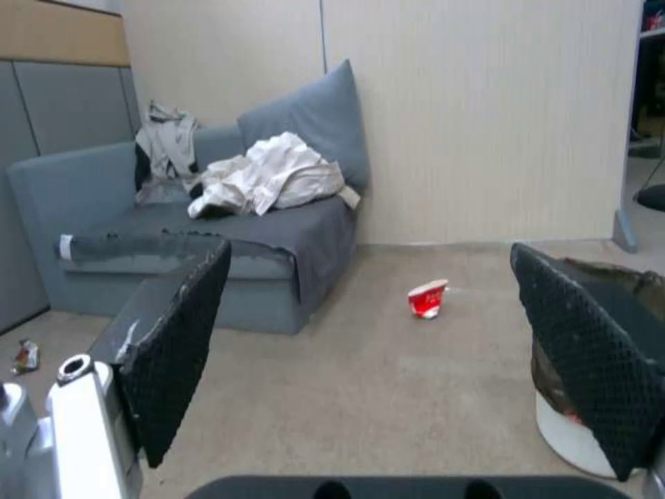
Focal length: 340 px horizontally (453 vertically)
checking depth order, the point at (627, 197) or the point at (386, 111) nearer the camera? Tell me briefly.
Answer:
The point at (386, 111) is the nearer one.
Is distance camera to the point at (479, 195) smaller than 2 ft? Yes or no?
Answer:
No.
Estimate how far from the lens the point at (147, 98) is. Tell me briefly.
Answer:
6.6 ft, roughly.
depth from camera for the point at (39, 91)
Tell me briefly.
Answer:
5.2 ft or so.
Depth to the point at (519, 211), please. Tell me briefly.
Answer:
Its depth is about 5.2 ft.
